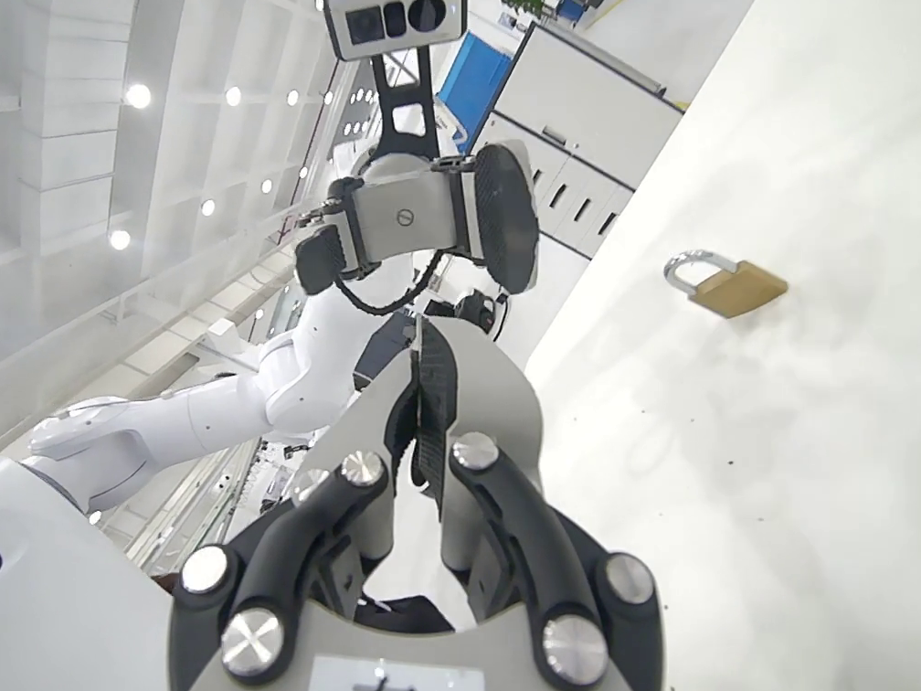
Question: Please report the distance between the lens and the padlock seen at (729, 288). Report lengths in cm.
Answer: 27.1 cm

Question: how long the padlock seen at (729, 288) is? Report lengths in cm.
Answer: 6.3 cm

